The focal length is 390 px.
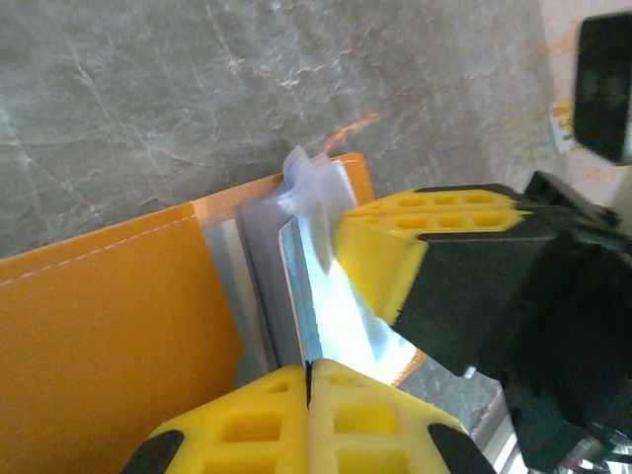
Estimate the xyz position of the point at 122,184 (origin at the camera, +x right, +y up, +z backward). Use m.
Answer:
(-0.050, 0.014, -0.102)

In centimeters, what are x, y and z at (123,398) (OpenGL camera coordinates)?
(-4.4, -3.8, -9.1)

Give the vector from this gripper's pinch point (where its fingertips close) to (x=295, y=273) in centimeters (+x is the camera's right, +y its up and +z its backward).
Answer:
(-0.6, 2.3, -3.4)

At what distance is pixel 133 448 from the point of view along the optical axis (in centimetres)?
9.3

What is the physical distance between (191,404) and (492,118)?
13.22 inches

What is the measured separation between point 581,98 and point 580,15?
61.9 cm

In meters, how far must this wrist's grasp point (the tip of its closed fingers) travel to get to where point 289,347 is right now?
0.032

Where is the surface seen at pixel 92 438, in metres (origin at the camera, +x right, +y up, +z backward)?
(-0.049, -0.045, -0.086)

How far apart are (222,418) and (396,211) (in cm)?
9.8

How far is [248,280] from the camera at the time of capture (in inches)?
4.92

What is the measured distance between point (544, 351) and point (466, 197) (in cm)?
6.0

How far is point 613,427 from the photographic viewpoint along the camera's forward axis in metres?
0.103

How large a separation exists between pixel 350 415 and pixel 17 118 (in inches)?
3.76

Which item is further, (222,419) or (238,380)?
(238,380)

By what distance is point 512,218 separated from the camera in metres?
0.126

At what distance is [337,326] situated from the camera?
0.467ft

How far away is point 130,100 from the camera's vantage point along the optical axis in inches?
4.17

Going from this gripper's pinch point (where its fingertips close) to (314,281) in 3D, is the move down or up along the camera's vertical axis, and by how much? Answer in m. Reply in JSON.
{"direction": "up", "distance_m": 0.019}

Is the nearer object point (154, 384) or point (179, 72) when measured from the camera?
point (154, 384)

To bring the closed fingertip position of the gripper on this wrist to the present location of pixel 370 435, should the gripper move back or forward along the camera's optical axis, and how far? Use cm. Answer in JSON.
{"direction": "back", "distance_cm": 3.3}

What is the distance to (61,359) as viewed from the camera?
0.083 metres

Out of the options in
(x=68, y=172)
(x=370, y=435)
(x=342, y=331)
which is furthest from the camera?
(x=342, y=331)

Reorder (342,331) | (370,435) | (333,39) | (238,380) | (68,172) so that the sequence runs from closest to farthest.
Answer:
(370,435), (68,172), (238,380), (342,331), (333,39)

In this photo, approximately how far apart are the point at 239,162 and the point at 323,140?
0.156ft

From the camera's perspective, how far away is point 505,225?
0.123 metres

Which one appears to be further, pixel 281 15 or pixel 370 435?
pixel 281 15

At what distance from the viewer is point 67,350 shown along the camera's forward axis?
84mm
